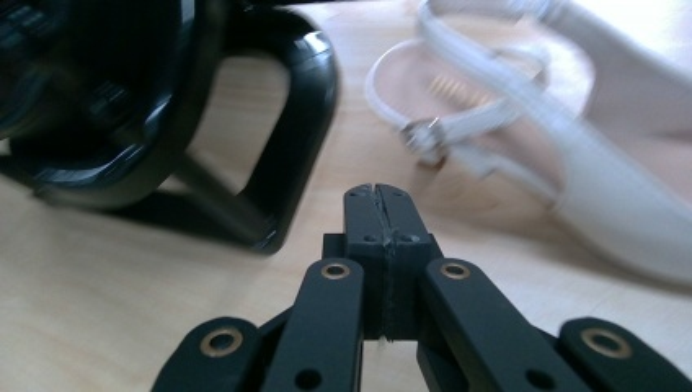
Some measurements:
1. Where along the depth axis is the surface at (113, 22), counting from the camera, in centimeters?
13.2 centimeters
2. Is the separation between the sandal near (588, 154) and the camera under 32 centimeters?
yep
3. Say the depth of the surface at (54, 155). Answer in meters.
0.148 meters
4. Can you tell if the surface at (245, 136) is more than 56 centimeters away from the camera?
nope
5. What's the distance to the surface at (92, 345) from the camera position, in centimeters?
22.8 centimeters
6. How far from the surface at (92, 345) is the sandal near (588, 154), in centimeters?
29.5 centimeters
